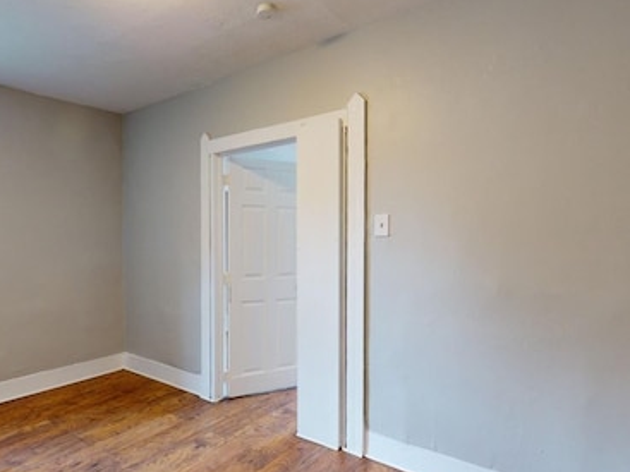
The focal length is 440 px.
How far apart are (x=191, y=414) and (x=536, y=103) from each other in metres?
2.77

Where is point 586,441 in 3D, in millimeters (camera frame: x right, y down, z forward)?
(1124, 888, 2107)

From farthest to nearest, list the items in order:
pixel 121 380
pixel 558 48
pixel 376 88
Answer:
pixel 121 380
pixel 376 88
pixel 558 48

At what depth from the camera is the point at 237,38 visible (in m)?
2.60

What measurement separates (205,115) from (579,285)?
8.53ft

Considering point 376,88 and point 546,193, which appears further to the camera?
point 376,88

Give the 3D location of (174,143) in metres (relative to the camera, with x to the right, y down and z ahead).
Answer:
(-1.21, -0.79, 3.55)

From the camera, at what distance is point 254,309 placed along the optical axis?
3.49 metres

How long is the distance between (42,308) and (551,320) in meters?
3.47

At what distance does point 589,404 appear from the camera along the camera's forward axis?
2.10 m

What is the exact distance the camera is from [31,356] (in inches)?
124

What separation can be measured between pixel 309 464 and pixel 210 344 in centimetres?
125

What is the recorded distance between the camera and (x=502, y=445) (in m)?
2.27

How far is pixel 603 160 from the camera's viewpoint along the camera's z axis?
208cm

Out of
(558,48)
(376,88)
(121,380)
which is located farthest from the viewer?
(121,380)

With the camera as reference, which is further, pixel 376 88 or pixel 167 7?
pixel 376 88

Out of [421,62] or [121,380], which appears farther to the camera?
[121,380]

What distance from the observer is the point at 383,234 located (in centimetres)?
256

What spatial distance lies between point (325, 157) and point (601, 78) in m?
1.29

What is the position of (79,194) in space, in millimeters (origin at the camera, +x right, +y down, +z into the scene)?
(-2093, -370, 3553)

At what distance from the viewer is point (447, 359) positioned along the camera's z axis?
2.40m

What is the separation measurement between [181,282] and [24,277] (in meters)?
1.26

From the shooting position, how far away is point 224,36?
8.40ft
